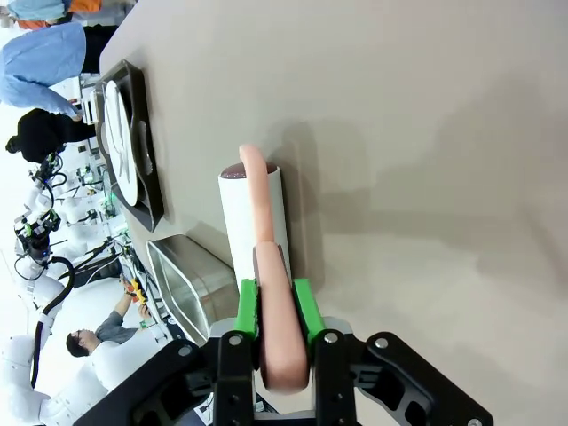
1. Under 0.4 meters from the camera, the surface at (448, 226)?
Yes
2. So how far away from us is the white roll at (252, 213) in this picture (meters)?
0.18 meters
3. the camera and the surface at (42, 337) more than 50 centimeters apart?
Yes
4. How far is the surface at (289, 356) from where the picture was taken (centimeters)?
11 centimeters
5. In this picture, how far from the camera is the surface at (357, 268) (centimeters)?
21 centimeters
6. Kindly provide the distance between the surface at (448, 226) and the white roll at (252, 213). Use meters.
0.11 meters
